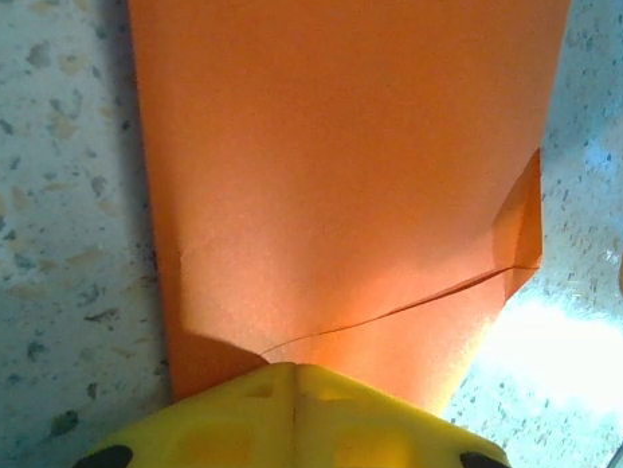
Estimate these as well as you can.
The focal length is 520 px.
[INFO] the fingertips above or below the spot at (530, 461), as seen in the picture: Above.
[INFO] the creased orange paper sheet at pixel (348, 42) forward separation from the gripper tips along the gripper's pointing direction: 21 millimeters.
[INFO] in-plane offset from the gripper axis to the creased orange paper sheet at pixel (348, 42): Right: 8 millimeters and up: 57 millimeters.
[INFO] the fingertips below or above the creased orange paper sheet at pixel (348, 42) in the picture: Below.
